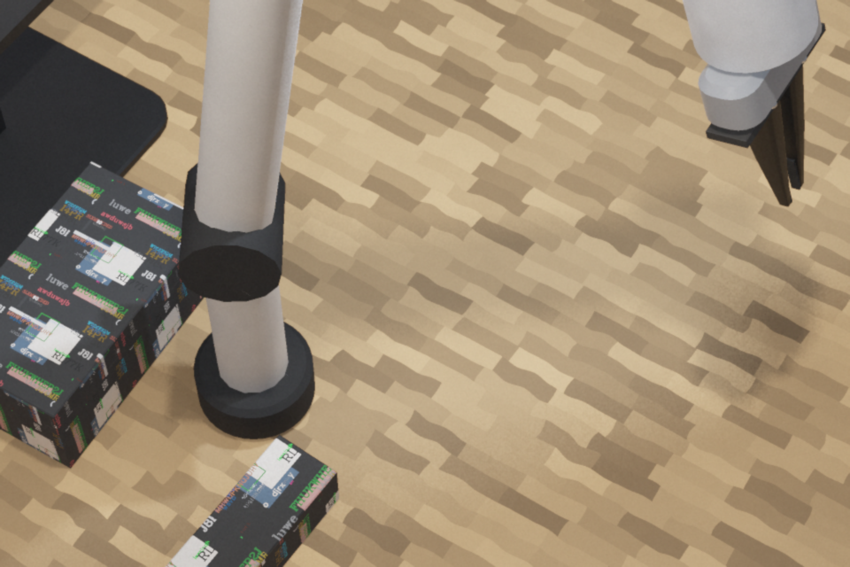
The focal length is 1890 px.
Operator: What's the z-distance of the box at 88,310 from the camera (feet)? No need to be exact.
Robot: 4
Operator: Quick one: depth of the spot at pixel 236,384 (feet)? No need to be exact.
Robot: 4
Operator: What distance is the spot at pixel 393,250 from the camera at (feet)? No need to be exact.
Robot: 4
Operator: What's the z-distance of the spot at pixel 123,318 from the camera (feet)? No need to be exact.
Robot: 4
